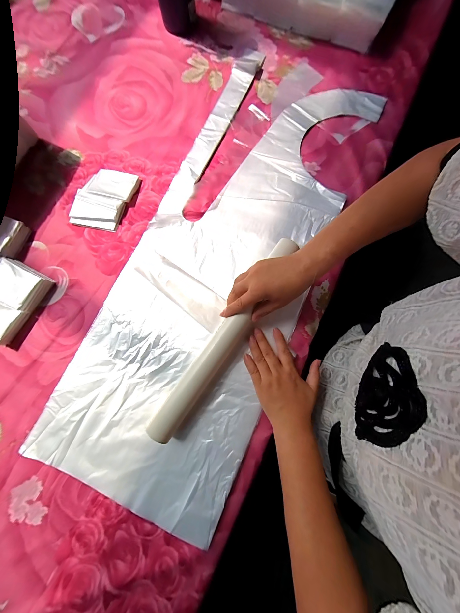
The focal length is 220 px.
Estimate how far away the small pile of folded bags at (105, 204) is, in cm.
41.0
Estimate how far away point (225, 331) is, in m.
0.320
